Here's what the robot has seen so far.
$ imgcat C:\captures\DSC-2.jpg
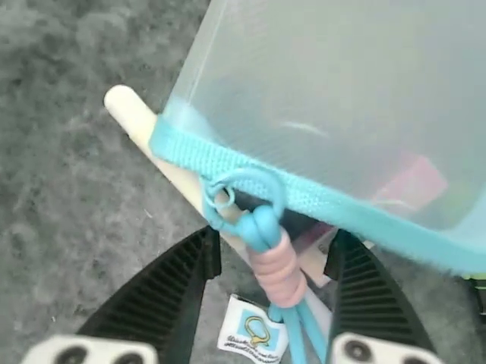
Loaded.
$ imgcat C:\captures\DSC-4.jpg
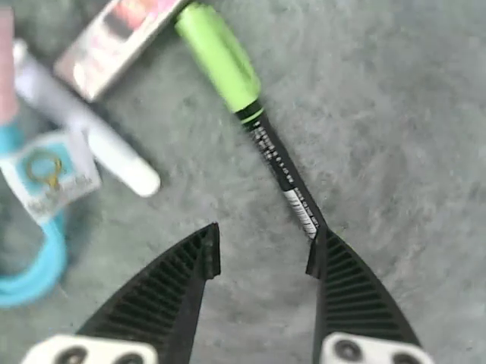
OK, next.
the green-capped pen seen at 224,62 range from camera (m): 0.134
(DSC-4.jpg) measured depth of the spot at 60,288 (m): 0.151
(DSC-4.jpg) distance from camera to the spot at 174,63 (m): 0.140
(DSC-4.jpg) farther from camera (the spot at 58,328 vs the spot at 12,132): spot at 58,328
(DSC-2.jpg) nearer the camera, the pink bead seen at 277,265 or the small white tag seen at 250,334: pink bead
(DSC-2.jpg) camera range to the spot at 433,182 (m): 0.140
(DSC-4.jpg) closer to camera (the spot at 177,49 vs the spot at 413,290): spot at 177,49
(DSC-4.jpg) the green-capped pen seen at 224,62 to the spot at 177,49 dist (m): 0.021
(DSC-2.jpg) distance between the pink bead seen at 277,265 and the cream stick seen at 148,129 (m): 0.067
